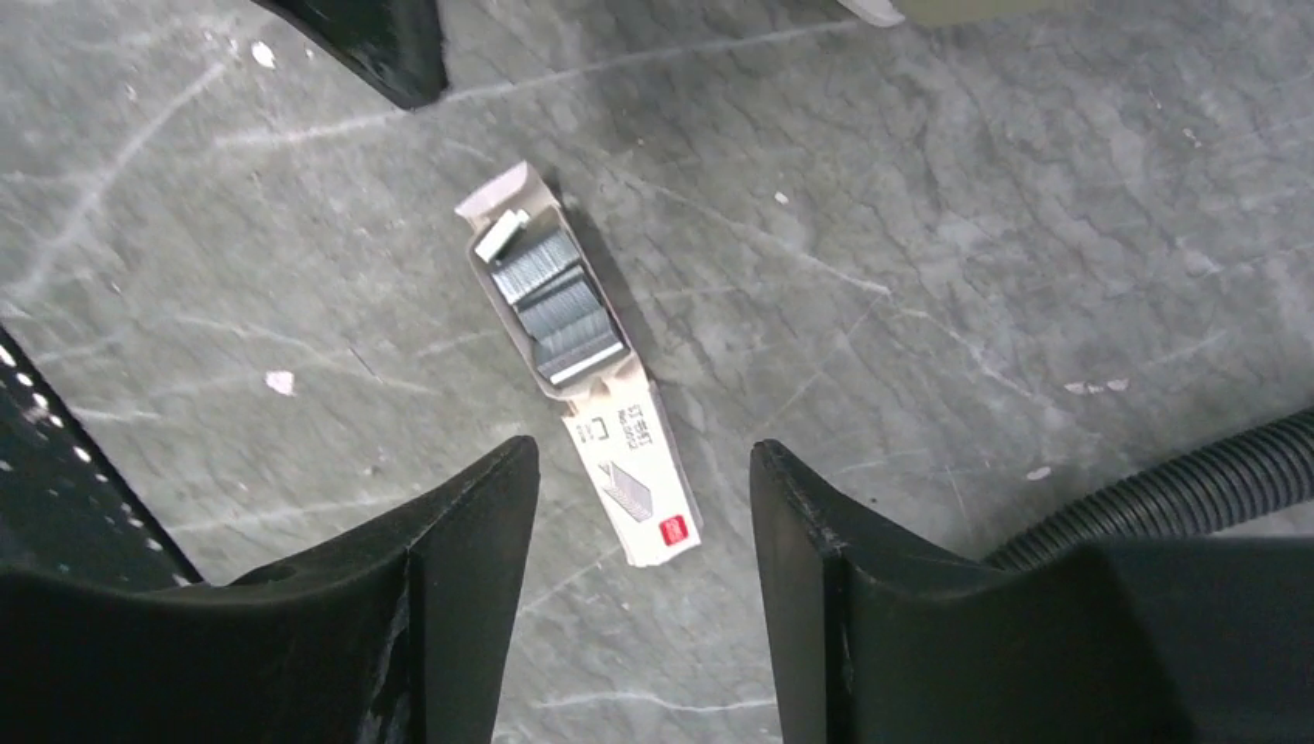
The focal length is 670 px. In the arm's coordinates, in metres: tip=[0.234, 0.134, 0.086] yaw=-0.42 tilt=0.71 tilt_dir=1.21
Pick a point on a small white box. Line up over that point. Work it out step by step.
Small white box: at (614, 417)
Going straight down, the gripper lands at: (663, 386)
Gap right in the image ≈ -0.015 m
Gap up in the image ≈ -0.008 m
Image right, in the arm's axes = (cos(yaw), sin(yaw)) = (cos(-0.42), sin(-0.42)) = (0.913, -0.408)
Image up, in the arm's axes = (-sin(yaw), cos(yaw)) = (0.408, 0.913)
Move = gap right × image right + gap up × image up = -0.015 × (0.913, -0.408) + (-0.008) × (0.408, 0.913) = (-0.017, -0.001) m
Target = tip + move = (0.234, 0.134) + (-0.017, -0.001) = (0.217, 0.133) m
Length of the move = √((-0.017)² + (-0.001)²) = 0.017 m
Lined up before the move (within 0.02 m)? 0.017 < 0.02, so yes
